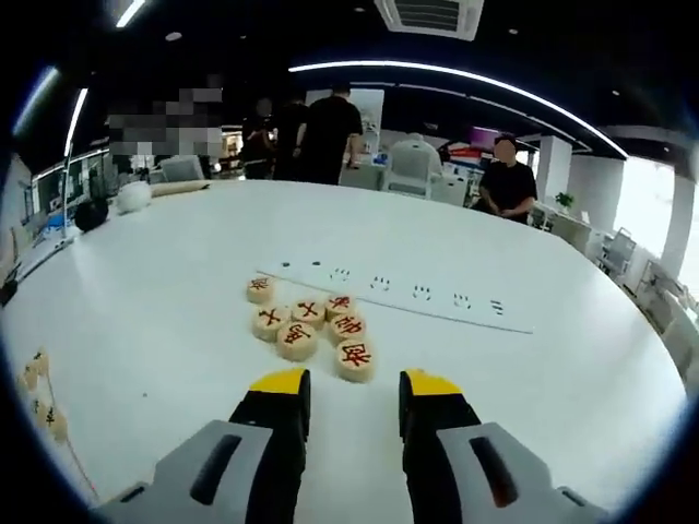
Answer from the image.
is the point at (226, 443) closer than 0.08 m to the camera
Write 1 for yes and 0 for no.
1
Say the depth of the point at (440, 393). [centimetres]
~8.0 cm.
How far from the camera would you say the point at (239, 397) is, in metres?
~0.106 m.
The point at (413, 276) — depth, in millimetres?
~250 mm.
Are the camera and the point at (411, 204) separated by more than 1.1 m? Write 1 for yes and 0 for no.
0
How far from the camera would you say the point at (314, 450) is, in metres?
~0.086 m.
